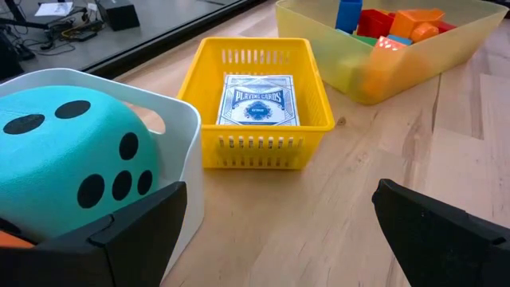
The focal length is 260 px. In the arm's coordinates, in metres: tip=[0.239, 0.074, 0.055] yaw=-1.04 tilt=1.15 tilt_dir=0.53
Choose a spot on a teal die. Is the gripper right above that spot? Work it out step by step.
Teal die: at (72, 159)
Going straight down, the gripper lands at: (272, 263)
Gap right in the picture ≈ -0.095 m
Gap up in the picture ≈ 0.014 m
Picture right, in the arm's axes = (cos(yaw), sin(yaw)) = (cos(-1.04), sin(-1.04)) = (0.506, -0.862)
Picture up, in the arm's axes = (-sin(yaw), cos(yaw)) = (0.862, 0.506)
Move = gap right × picture right + gap up × picture up = -0.095 × (0.506, -0.862) + 0.014 × (0.862, 0.506) = (-0.036, 0.089) m
Goal = tip + move = (0.239, 0.074) + (-0.036, 0.089) = (0.203, 0.163) m
Distance to move = √((-0.036)² + 0.089²) = 0.096 m
Lined up (within 0.02 m)? 0.096 ≥ 0.02, so no
